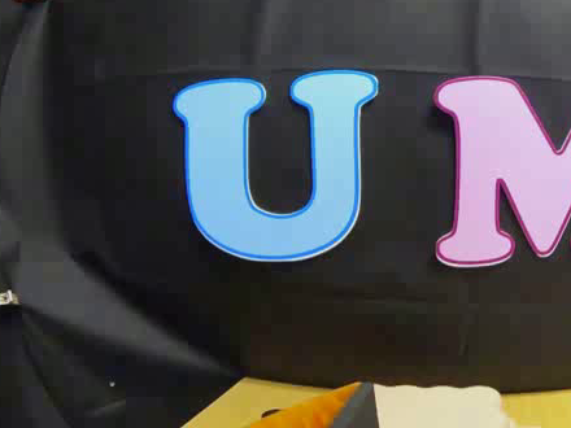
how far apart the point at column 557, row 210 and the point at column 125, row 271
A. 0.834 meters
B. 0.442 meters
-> A. 0.834 meters
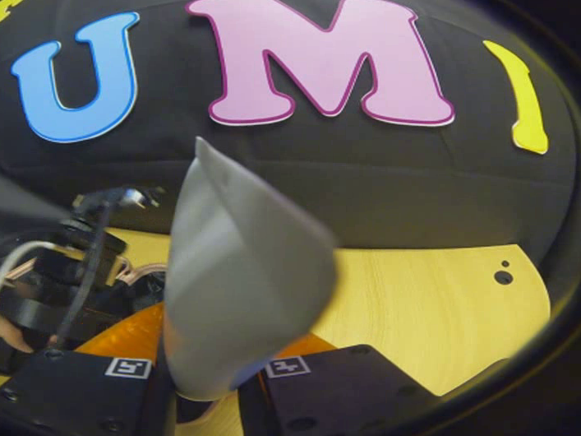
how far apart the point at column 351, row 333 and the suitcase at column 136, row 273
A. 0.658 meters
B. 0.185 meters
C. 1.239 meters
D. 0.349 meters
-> D. 0.349 meters
